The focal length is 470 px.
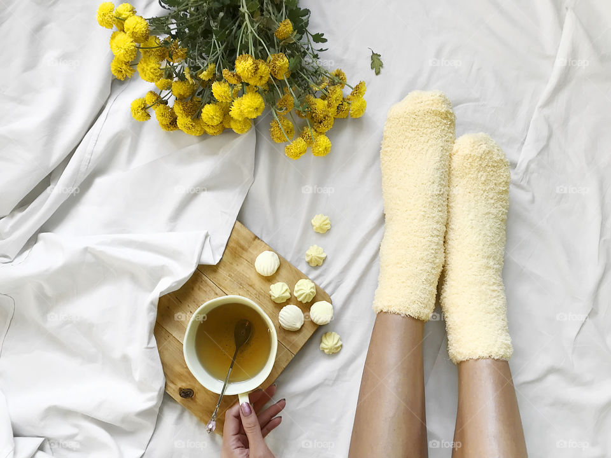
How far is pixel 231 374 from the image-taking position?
0.74 metres

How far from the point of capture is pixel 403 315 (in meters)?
0.76

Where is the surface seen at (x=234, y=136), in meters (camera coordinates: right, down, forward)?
(-0.13, -0.17, 0.84)

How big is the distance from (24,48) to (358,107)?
601 mm

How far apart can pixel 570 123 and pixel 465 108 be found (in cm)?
19

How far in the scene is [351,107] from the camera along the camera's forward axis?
0.80 metres

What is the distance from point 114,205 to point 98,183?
0.17 ft

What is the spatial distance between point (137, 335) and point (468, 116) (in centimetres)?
71

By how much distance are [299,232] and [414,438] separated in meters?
0.38

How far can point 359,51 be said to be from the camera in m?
0.88

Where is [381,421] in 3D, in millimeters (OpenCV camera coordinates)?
(115, 292, 709)

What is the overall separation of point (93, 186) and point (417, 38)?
2.15ft

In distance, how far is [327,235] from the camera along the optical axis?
852mm

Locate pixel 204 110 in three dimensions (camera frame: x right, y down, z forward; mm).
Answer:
(-156, -184, 723)

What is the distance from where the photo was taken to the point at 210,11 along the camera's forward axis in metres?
0.69

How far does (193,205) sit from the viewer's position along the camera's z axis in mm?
834

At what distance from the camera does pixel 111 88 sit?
2.81 feet

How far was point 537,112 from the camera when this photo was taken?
0.85m
